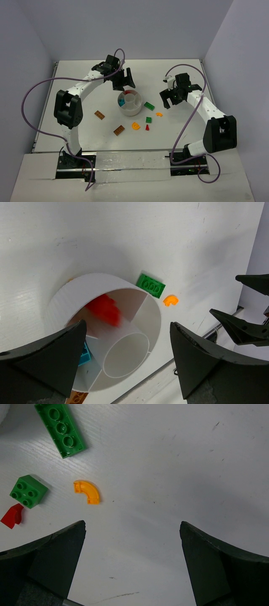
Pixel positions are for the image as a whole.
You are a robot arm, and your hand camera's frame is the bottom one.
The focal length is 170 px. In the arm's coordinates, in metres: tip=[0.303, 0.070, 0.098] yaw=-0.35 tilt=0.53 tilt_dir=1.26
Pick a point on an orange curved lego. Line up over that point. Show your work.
Orange curved lego: at (87, 491)
Where the gripper would land: (136, 495)
Gap right in the image ~ -0.067 m
Gap up in the image ~ 0.006 m
Image right, in the arm's axes = (cos(yaw), sin(yaw)) = (cos(-0.35), sin(-0.35)) = (0.939, -0.343)
Image up, in the arm's axes = (-sin(yaw), cos(yaw)) = (0.343, 0.939)
Move = gap right * image right + gap up * image up = -0.067 * (0.939, -0.343) + 0.006 * (0.343, 0.939) = (-0.061, 0.029) m
New position = tip + move = (0.303, 0.070) + (-0.061, 0.029) = (0.242, 0.099) m
Length of the move = sqrt((-0.061)**2 + 0.029**2) = 0.068 m
Lined up to begin with (within 0.02 m)? 0.068 >= 0.02, so no
